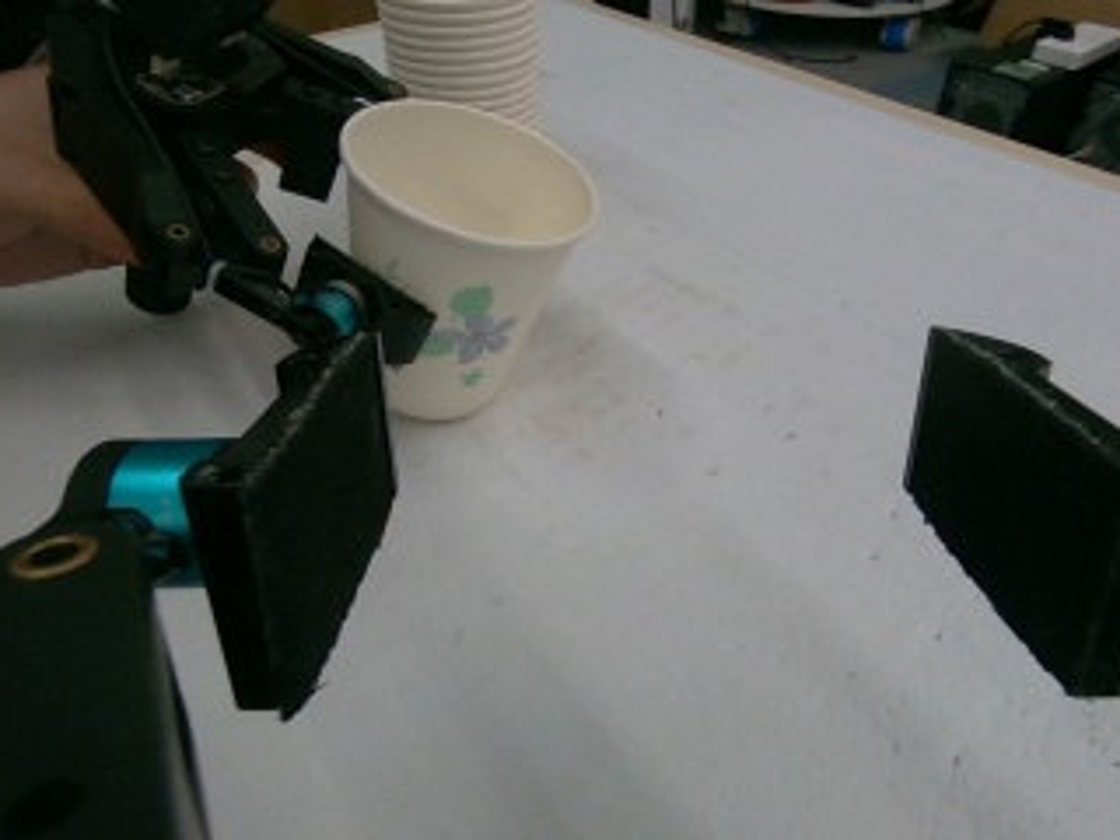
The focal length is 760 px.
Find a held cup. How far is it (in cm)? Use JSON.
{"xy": [463, 264], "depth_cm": 20.8}
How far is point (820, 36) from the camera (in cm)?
282.1
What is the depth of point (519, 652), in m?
0.195
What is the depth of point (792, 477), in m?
0.239
